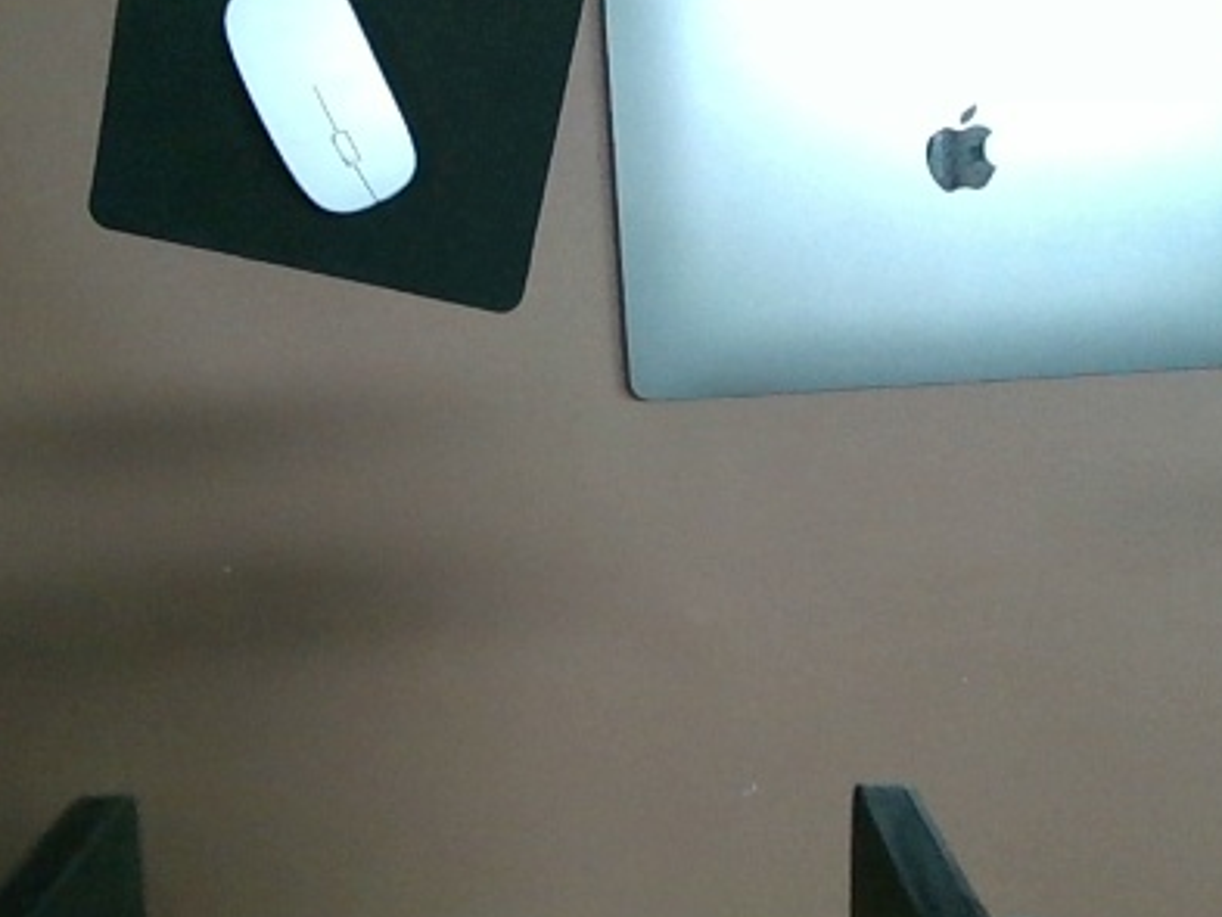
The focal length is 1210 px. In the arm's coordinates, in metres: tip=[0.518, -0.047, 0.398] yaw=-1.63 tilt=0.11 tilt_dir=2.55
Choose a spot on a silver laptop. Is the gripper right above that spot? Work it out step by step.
Silver laptop: at (946, 144)
Spot straight below the gripper: (604, 340)
Error right in the picture: about 0.151 m
Error up in the picture: about 0.086 m
Picture right, in the arm's axes = (cos(yaw), sin(yaw)) = (cos(-1.63), sin(-1.63)) = (-0.059, -0.998)
Picture up, in the arm's axes = (-sin(yaw), cos(yaw)) = (0.998, -0.059)
Move = error right * picture right + error up * picture up = 0.151 * (-0.059, -0.998) + 0.086 * (0.998, -0.059) = (0.077, -0.156) m
New position = tip + move = (0.518, -0.047) + (0.077, -0.156) = (0.595, -0.203) m
Distance to move = sqrt(0.077^2 + (-0.156)^2) = 0.174 m
Lined up (within 0.02 m)? 0.174 >= 0.02, so no
